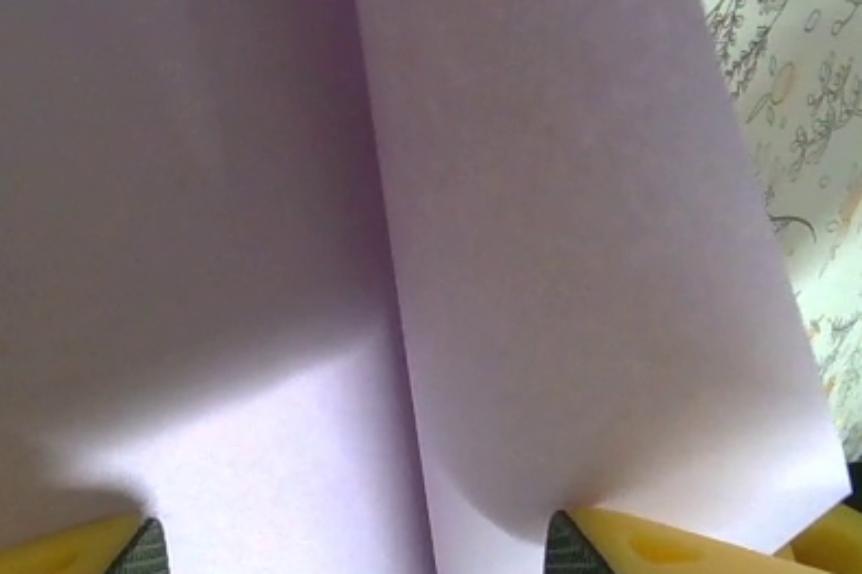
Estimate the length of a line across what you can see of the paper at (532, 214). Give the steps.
True size ≈ 3.7 cm
Edges: (391, 235), (753, 182)
Apparent size = sqrt((753 - 391)^2 + (235 - 182)^2) = 366 px
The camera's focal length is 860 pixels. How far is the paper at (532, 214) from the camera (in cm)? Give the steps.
Distance = focal length * true size / apparent size = 860 * 3.7 / 366 = 8.7 cm
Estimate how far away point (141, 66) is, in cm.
7.2
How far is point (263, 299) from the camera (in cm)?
9.2
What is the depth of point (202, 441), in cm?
9.4
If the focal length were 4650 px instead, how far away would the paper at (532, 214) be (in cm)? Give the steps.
Distance = focal length * true size / apparent size = 4650 * 3.7 / 366 = 47.0 cm
